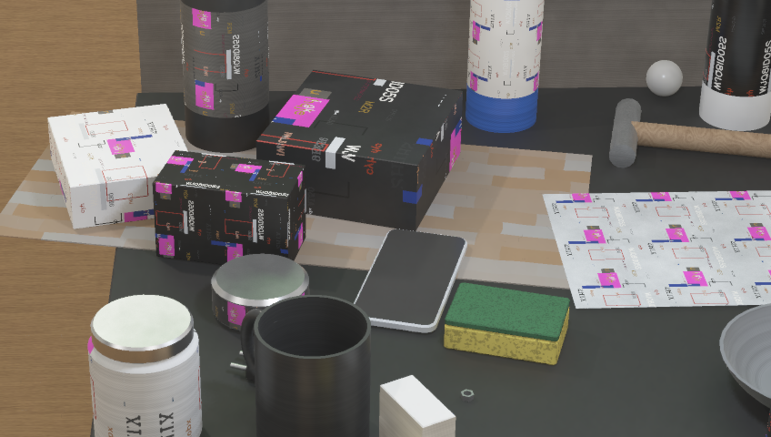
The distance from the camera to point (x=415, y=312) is 1.52m.
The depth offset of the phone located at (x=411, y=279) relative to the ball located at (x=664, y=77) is -0.34m.
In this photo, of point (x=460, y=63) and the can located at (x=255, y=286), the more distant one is point (x=460, y=63).
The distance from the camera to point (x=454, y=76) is 2.15m.
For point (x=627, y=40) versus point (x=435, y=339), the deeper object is point (x=627, y=40).
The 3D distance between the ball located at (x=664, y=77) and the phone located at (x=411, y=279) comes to 0.49m.
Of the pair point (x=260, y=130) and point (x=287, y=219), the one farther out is point (x=260, y=130).
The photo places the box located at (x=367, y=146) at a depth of 1.66m.
